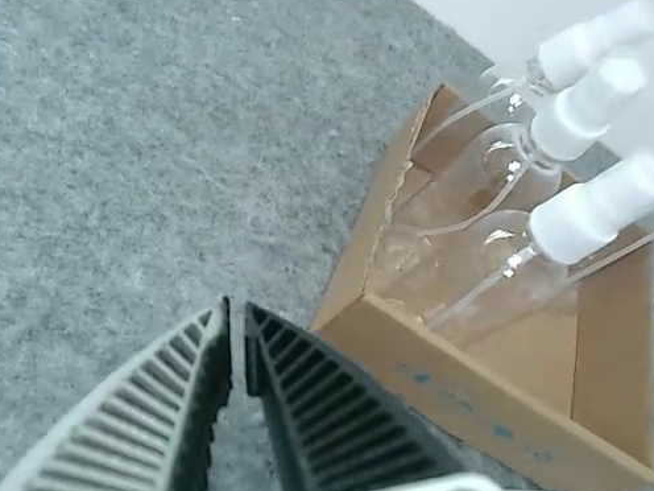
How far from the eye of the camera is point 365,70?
0.347m

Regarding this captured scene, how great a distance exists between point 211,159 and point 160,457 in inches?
7.85

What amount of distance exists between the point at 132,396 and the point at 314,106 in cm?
24.0

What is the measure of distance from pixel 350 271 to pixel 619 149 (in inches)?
13.61

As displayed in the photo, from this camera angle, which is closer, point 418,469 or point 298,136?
point 418,469

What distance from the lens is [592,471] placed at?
246 millimetres

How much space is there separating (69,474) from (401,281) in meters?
0.210

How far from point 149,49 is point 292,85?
0.074 metres

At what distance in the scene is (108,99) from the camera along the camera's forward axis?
0.866 ft

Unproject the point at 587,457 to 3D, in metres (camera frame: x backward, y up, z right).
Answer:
(-0.239, -0.083, 0.102)

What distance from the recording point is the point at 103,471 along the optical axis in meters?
0.085

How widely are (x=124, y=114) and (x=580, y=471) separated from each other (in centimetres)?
24.7

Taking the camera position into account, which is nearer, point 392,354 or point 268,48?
point 392,354

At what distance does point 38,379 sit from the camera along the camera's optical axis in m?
0.200

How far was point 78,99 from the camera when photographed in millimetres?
258

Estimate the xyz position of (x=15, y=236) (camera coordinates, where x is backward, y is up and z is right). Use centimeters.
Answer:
(-21.9, 0.3, -11.7)

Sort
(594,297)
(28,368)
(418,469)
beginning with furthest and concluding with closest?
(594,297) → (28,368) → (418,469)

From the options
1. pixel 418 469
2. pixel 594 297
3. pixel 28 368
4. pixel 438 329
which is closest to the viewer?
pixel 418 469

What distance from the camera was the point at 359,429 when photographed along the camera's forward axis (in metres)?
0.095

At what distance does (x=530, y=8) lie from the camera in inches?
17.90

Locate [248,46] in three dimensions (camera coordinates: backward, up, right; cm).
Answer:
(-31.6, 10.6, -4.2)

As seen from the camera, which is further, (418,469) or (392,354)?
(392,354)

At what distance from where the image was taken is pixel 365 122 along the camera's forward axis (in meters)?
0.328
